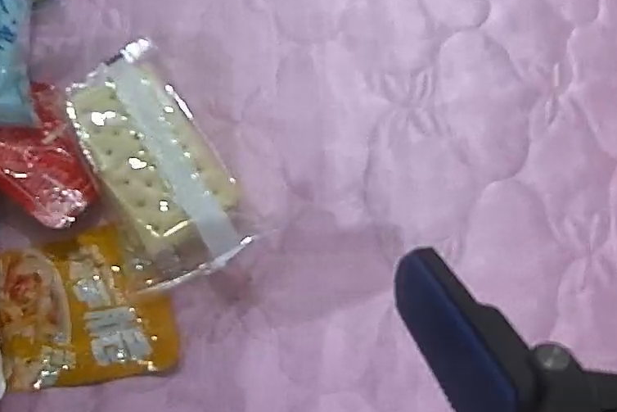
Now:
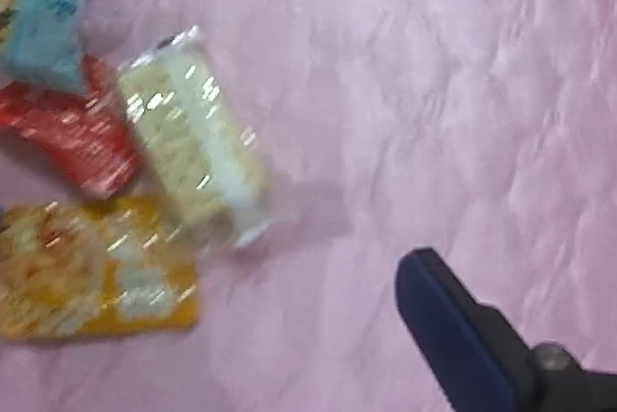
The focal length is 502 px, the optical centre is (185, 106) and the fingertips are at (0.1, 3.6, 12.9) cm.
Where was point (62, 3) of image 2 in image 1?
[0, 31]
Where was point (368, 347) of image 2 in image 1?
[379, 370]
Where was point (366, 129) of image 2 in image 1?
[349, 119]
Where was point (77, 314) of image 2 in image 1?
[51, 364]
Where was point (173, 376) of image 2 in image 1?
out of view
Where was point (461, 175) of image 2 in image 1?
[467, 155]
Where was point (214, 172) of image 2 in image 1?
[177, 192]
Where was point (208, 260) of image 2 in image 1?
[184, 291]
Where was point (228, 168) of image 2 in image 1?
[193, 185]
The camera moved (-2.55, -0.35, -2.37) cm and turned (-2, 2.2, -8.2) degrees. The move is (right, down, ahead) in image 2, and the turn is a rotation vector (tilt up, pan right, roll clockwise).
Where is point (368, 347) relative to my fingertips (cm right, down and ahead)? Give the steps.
Match in image 1: (379, 370)
Lens distortion: too large to triangulate
Depth by eye ≈ 17.2 cm
Right of the camera ≈ 7.2 cm
Down from the camera ≈ 9.5 cm
From the fingertips = (right, down, depth) - fingertips = (7.2, 9.5, 17.2) - (0.1, 3.6, 12.9) = (7.1, 5.9, 4.3) cm
Between the fingers? no
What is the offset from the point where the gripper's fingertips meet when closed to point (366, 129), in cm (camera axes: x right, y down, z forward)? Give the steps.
Match in image 1: (349, 119)
Lens distortion: too large to triangulate
Depth by eye ≈ 21.7 cm
Right of the camera ≈ 8.2 cm
Down from the camera ≈ 1.0 cm
From the fingertips = (right, down, depth) - fingertips = (8.2, 1.0, 21.7) - (0.1, 3.6, 12.9) = (8.1, -2.6, 8.8) cm
Between the fingers? no
